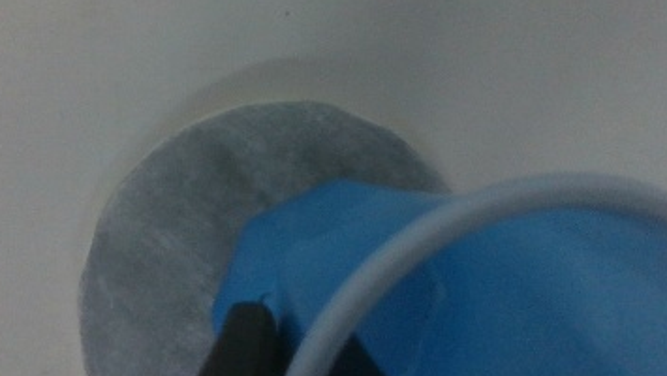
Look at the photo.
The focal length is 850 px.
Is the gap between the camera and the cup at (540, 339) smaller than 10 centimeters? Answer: No
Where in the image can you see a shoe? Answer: I don't see the shoe anywhere in the frame.
